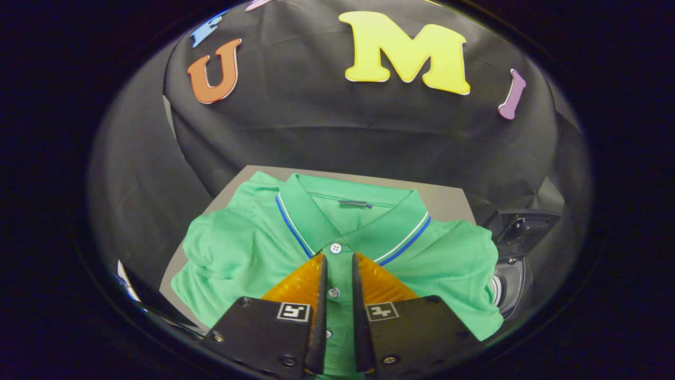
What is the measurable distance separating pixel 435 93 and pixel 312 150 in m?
0.463

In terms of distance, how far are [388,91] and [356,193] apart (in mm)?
394

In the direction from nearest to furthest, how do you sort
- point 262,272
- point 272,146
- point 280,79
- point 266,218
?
point 262,272 → point 266,218 → point 280,79 → point 272,146

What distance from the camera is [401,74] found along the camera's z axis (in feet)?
1.054

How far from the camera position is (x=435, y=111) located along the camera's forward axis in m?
0.399

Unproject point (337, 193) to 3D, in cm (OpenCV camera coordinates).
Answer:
(-0.5, 0.2, 18.4)

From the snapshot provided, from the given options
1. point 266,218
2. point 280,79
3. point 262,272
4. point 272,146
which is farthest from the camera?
point 272,146

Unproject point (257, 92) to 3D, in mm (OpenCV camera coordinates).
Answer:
(-271, -369, 397)

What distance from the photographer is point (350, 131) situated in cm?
50.3

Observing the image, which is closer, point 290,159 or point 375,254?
point 375,254

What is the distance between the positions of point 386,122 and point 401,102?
0.090m

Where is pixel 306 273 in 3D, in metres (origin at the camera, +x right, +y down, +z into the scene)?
(-0.027, 0.068, 0.110)

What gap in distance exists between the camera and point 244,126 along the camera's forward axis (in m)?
0.503

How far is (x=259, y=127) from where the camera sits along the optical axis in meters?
0.507

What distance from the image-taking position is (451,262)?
0.114 metres

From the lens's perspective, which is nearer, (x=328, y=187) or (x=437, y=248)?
(x=437, y=248)

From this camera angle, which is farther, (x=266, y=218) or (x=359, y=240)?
(x=266, y=218)

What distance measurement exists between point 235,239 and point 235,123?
0.573 m

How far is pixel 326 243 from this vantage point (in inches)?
5.68

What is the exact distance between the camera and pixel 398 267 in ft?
0.404

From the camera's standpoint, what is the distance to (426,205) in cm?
18.3

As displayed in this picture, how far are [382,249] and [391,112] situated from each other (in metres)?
0.454

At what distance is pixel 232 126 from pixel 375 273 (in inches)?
27.33
